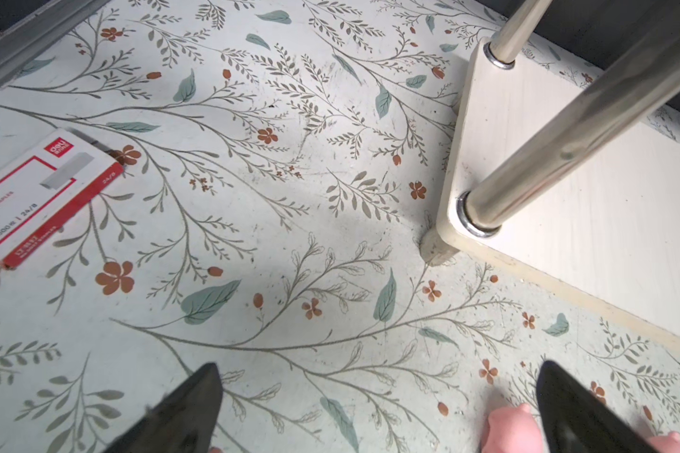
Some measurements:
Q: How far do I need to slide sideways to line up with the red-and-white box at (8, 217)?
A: left: 0.192 meters
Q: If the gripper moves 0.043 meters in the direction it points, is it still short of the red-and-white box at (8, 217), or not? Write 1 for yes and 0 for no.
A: 1
